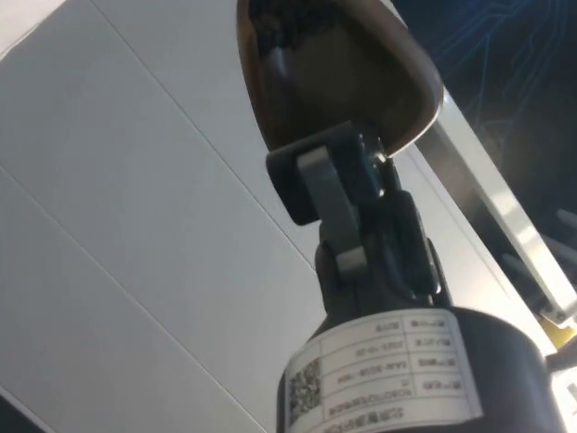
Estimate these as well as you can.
(1) Is the point at x=569, y=160 more remote from the camera than the point at x=156, y=40? (Y/N)
Solution: Y
(2) Depth reading at the point at x=154, y=295?
Solution: The camera is 4.8ft from the point at x=154, y=295.
(3) Does the point at x=89, y=172 fall at a range of less than 2ft from the camera? (Y/N)
Solution: N
(4) How much more distant than the point at x=105, y=231 is the point at x=482, y=198?
Solution: About 1.9ft.
(5) Work out how far the point at x=465, y=273 is from the camera's viewpoint.
Solution: Roughly 5.1ft.
(6) How far is it from the point at x=156, y=40 over to the point at x=465, y=273?
Solution: Somewhere around 3.3ft.
(7) I'd like to know the distance between the point at x=569, y=160 and the point at x=482, y=198.
Solution: Looks like 2.7ft.
